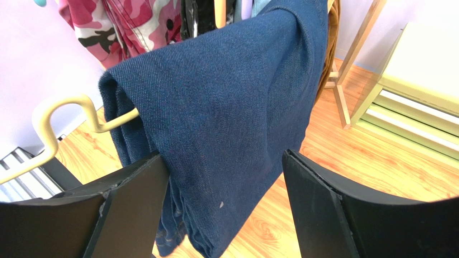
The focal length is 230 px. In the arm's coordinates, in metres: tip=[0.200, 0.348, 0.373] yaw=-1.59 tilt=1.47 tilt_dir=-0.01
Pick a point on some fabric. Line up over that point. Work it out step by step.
Fabric: pixel (225, 111)
Where the gripper would land: (227, 168)
Offset right in the picture ≈ 0.001 m
Offset up in the picture ≈ 0.022 m
Picture right, in the arm's axes = (cos(yaw), sin(yaw)) = (cos(-1.59), sin(-1.59)) = (-0.019, -1.000)
Picture up, in the arm's axes = (-sin(yaw), cos(yaw)) = (1.000, -0.019)
Move = offset right × picture right + offset up × picture up = 0.001 × (-0.019, -1.000) + 0.022 × (1.000, -0.019) = (0.022, -0.001) m
New position = tip + move = (0.200, 0.348) + (0.022, -0.001) = (0.222, 0.347) m
Distance to move = √(0.022² + (-0.001)²) = 0.022 m
Lined up to begin with (within 0.02 m)? 0.022 ≥ 0.02, so no
